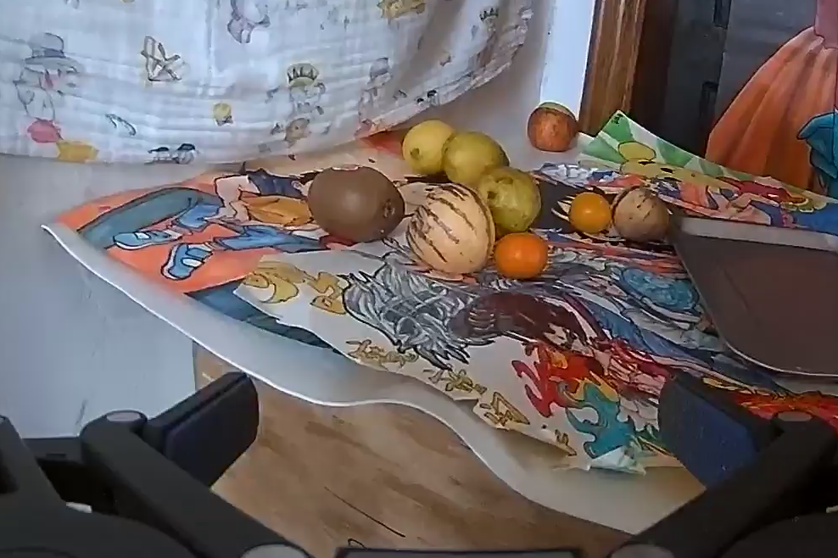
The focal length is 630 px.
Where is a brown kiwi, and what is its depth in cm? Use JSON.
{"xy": [356, 204], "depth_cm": 38.7}
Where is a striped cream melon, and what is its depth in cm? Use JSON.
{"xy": [451, 228], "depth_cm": 35.9}
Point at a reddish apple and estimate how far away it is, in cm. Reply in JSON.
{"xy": [553, 126], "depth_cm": 81.8}
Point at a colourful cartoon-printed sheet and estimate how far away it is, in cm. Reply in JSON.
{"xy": [369, 309], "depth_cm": 28.6}
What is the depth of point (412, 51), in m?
0.59
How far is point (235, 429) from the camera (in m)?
0.12
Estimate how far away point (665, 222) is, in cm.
48.7
